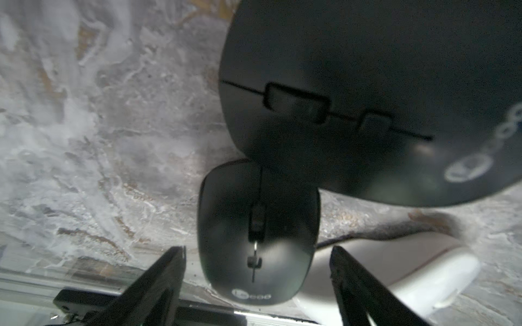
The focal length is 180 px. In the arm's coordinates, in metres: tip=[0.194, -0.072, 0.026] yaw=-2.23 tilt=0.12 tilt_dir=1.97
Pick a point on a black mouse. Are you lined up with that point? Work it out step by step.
Black mouse: pixel (258, 234)
Going straight down, the gripper lands at: (257, 258)
Gap right in the picture ≈ 0.000 m
Gap up in the picture ≈ 0.026 m
Picture right, in the arm's axes = (cos(yaw), sin(yaw)) = (cos(-2.23), sin(-2.23)) = (-0.612, -0.790)
Picture up, in the arm's axes = (-sin(yaw), cos(yaw)) = (0.790, -0.612)
Move = gap right × picture right + gap up × picture up = 0.000 × (-0.612, -0.790) + 0.026 × (0.790, -0.612) = (0.021, -0.016) m
Target = tip + move = (0.194, -0.072) + (0.021, -0.016) = (0.215, -0.088) m
Length of the move = √(0.021² + (-0.016)²) = 0.026 m
Lined up (within 0.02 m)? 0.026 ≥ 0.02, so no
